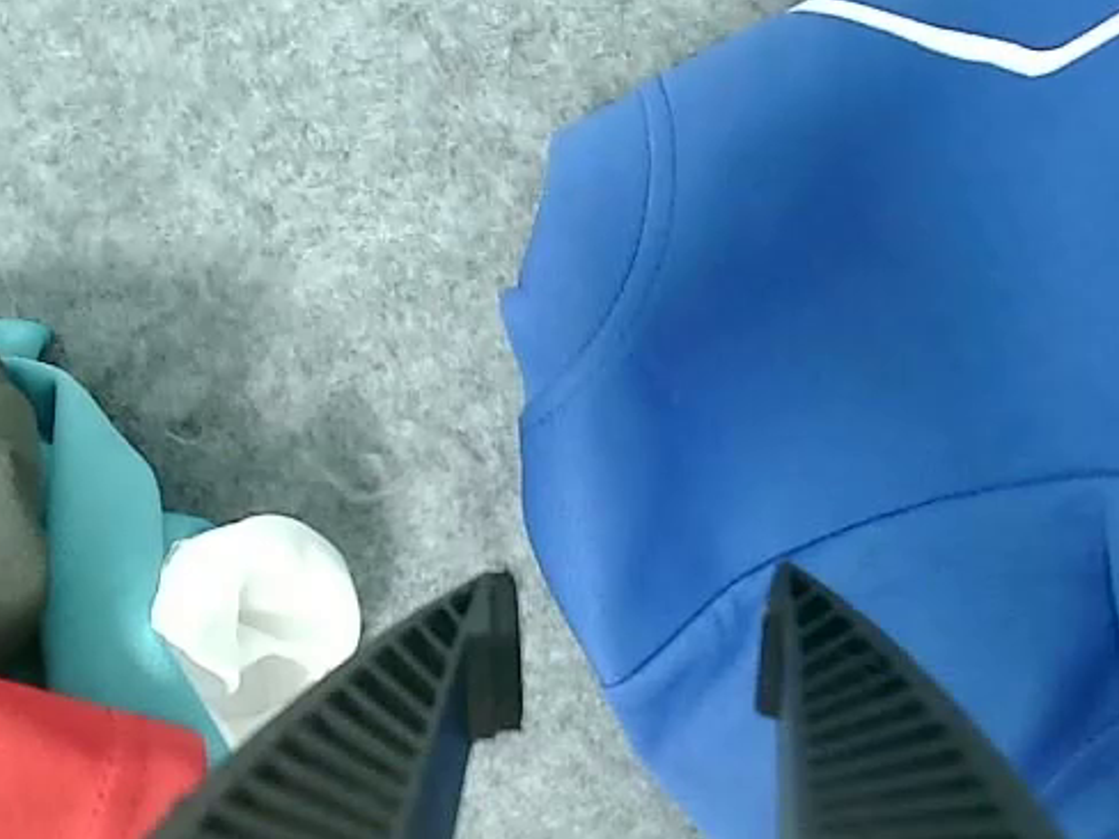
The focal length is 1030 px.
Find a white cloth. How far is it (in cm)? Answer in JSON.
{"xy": [257, 615], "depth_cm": 19.6}
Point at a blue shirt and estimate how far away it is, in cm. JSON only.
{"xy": [920, 299], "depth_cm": 20.8}
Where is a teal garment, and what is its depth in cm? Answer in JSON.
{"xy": [111, 530], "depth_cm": 19.5}
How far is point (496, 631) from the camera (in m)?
0.119
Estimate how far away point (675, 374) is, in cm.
20.2
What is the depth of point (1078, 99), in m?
0.207
